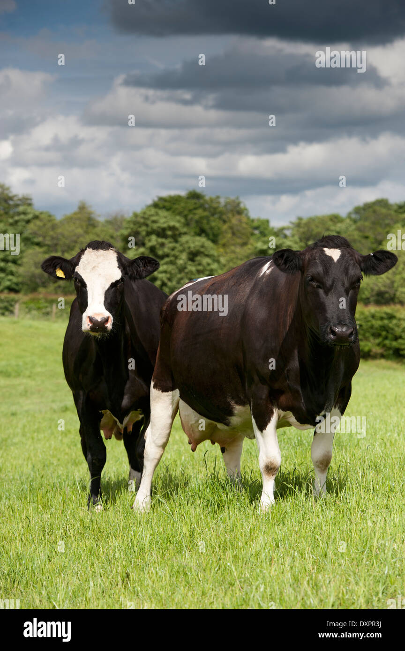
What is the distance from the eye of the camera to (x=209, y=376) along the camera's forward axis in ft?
19.9

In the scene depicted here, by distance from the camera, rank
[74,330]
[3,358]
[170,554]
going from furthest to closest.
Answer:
[3,358] > [74,330] > [170,554]

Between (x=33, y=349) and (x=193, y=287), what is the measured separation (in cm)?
2542

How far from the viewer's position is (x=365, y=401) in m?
14.1

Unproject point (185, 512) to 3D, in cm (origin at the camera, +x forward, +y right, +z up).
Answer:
(551, -15, -164)

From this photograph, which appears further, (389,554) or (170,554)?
(170,554)

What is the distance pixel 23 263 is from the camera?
65125mm

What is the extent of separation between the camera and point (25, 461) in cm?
1103

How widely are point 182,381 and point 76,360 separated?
1.40m

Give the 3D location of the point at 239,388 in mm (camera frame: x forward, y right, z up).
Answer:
(5734, 340, -575)

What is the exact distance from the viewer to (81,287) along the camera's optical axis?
656 cm

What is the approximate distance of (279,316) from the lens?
17.7 ft

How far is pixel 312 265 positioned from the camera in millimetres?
4922

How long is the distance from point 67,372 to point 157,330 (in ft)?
4.11

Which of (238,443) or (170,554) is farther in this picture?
(238,443)

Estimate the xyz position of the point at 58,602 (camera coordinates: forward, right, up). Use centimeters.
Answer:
(390, -89, -172)

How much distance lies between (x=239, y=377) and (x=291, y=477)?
1434 millimetres

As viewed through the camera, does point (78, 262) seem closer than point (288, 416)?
No

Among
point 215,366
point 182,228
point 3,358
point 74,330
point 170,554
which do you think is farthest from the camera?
point 182,228

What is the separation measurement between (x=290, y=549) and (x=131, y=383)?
333cm

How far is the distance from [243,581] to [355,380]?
1957cm

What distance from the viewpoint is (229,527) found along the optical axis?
190 inches

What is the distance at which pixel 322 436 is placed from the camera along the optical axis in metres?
5.47
